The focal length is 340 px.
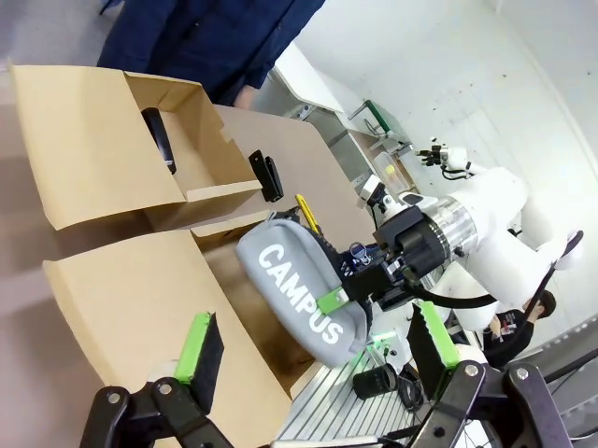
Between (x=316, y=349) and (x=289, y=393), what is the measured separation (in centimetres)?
6.5

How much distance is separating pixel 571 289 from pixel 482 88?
7.727 feet

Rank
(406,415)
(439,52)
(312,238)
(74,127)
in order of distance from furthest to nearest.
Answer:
1. (439,52)
2. (406,415)
3. (312,238)
4. (74,127)

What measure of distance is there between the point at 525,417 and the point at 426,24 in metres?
3.702

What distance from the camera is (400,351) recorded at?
39.43 inches

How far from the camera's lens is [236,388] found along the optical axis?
0.996ft

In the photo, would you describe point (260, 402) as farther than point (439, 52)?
No

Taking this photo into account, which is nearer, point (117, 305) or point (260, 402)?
point (117, 305)

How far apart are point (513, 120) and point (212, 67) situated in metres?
3.227

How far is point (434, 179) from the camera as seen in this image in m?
3.243

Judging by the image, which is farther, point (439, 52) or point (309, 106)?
point (439, 52)

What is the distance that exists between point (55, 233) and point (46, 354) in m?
0.146

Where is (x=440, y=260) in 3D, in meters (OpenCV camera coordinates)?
(0.186, 0.042, 0.418)

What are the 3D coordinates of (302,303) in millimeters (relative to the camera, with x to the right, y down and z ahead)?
(4, 95, 424)

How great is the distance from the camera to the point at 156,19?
0.526 m

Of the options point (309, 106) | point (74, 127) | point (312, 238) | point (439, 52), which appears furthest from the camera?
point (439, 52)

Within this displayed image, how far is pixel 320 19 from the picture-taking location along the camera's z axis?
2.197 m

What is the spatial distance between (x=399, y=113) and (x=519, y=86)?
53.28 inches

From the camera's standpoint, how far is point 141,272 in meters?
0.294

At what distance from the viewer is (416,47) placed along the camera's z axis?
3.104m

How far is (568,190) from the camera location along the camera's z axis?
266.0cm

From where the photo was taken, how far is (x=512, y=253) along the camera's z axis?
1.373ft

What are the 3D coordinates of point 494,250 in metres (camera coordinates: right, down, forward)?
(0.280, 0.031, 0.428)
